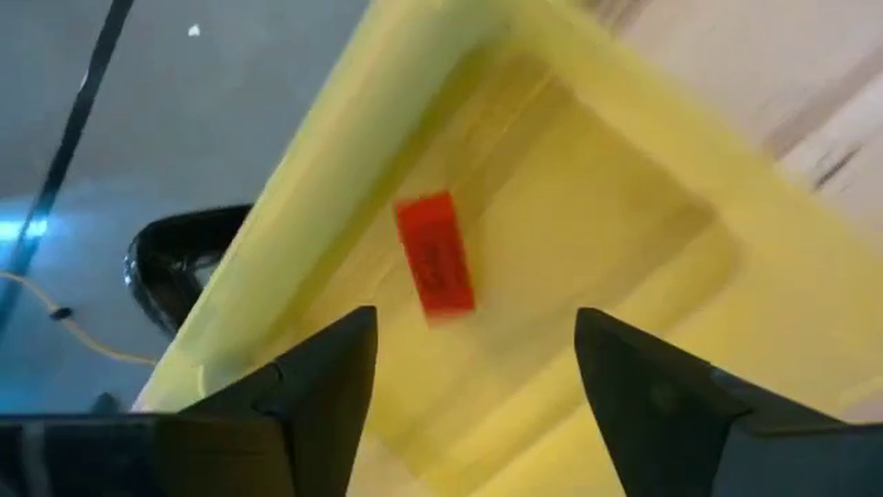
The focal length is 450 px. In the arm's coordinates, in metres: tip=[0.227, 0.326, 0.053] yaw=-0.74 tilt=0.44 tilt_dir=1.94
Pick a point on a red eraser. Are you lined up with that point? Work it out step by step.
Red eraser: pixel (435, 256)
Spot straight below the gripper: (533, 282)
Offset right in the picture ≈ -0.035 m
Offset up in the picture ≈ 0.009 m
Picture right, in the arm's axes = (cos(yaw), sin(yaw)) = (cos(-0.74), sin(-0.74)) = (0.738, -0.674)
Picture up, in the arm's axes = (-sin(yaw), cos(yaw)) = (0.674, 0.738)
Move = offset right × picture right + offset up × picture up = -0.035 × (0.738, -0.674) + 0.009 × (0.674, 0.738) = (-0.020, 0.030) m
Goal = tip + move = (0.227, 0.326) + (-0.020, 0.030) = (0.207, 0.356) m
Distance to move = √((-0.020)² + 0.030²) = 0.036 m
Lined up (within 0.02 m)? 0.036 ≥ 0.02, so no
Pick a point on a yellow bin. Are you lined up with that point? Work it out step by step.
Yellow bin: pixel (580, 249)
Spot straight below the gripper: (533, 282)
Offset right in the picture ≈ 0.015 m
Offset up in the picture ≈ 0.013 m
Picture right, in the arm's axes = (cos(yaw), sin(yaw)) = (cos(-0.74), sin(-0.74)) = (0.738, -0.674)
Picture up, in the arm's axes = (-sin(yaw), cos(yaw)) = (0.674, 0.738)
Move = offset right × picture right + offset up × picture up = 0.015 × (0.738, -0.674) + 0.013 × (0.674, 0.738) = (0.020, -0.001) m
Goal = tip + move = (0.227, 0.326) + (0.020, -0.001) = (0.247, 0.325) m
Distance to move = √(0.020² + (-0.001)²) = 0.02002 m
Lined up (within 0.02 m)? 0.02002 ≥ 0.02, so no
